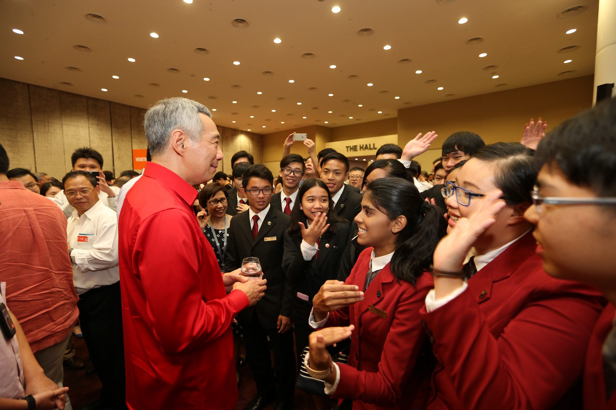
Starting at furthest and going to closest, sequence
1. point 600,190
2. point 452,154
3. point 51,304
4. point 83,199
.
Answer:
point 452,154
point 83,199
point 51,304
point 600,190

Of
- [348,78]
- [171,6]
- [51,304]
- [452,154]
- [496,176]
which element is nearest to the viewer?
[496,176]

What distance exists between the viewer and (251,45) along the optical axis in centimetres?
696

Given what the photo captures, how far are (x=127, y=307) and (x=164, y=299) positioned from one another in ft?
1.39

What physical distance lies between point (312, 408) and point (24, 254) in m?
2.53

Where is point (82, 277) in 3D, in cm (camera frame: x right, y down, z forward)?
(-198, 64, 249)

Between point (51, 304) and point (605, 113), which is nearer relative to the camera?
point (605, 113)

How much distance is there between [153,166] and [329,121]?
14.7 m

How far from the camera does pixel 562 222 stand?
0.62m

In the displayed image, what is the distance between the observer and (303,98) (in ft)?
36.8

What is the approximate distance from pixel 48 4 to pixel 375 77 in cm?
795

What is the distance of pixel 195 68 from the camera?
820 cm

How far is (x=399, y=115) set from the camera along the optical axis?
1277 cm

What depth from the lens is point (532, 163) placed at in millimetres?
1109

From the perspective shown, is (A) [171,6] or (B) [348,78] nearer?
(A) [171,6]

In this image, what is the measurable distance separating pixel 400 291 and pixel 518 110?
12.0 metres

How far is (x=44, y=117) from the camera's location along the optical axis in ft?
31.7

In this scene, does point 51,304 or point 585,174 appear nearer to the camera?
point 585,174

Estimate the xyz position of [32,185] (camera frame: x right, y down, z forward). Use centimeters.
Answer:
(-424, -30, 437)

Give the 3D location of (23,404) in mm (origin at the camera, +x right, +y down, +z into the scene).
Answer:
(-1142, 801, 1141)

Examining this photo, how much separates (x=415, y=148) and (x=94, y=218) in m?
3.30

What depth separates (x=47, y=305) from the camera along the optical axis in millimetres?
1966

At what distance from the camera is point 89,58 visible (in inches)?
293
